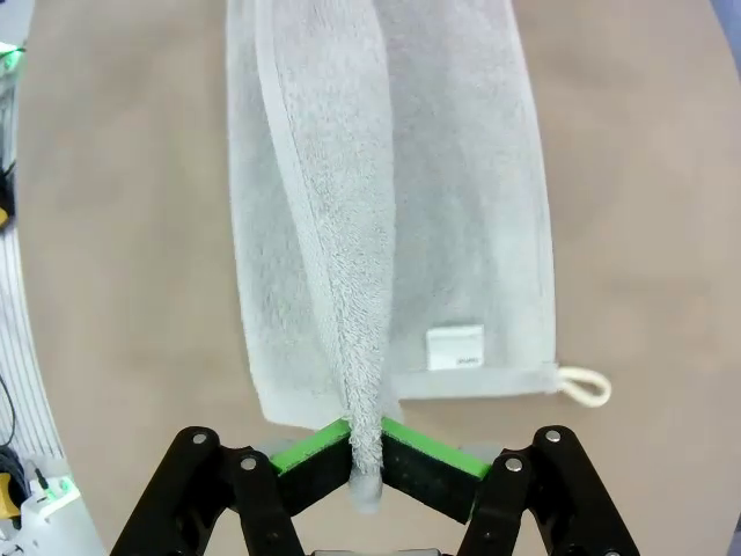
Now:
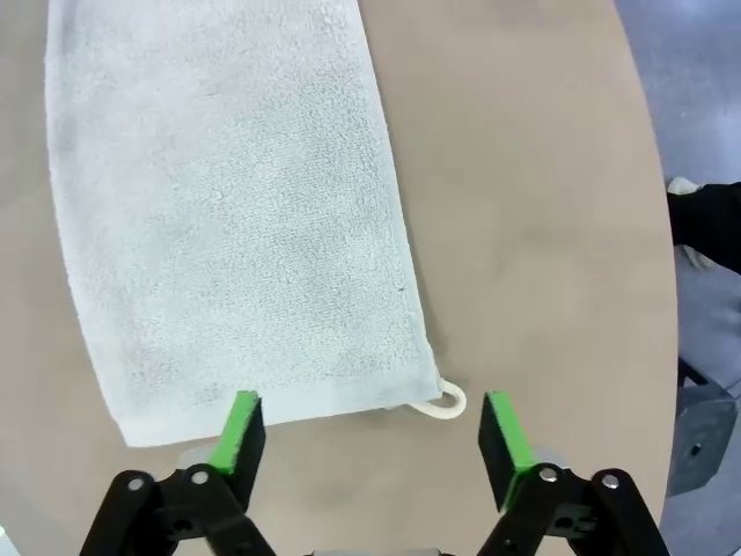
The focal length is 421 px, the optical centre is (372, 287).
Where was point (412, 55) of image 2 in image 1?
[590, 90]
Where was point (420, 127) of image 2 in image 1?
[597, 153]
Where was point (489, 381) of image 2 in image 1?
[631, 374]
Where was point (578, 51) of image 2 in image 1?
[709, 102]
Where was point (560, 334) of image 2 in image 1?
[687, 337]
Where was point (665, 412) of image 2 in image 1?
out of view
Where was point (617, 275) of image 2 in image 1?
[730, 291]
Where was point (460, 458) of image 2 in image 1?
[597, 443]
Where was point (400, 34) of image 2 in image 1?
[580, 71]
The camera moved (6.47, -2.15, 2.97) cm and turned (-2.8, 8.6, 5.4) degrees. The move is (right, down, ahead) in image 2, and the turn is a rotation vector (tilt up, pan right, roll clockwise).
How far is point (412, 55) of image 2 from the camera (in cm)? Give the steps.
Match in image 1: (590, 90)
Lens distortion: too large to triangulate
Estimated depth ~ 18.4 cm
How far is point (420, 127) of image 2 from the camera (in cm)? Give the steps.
Match in image 1: (597, 153)
Lens distortion: too large to triangulate
Estimated depth ~ 19.0 cm
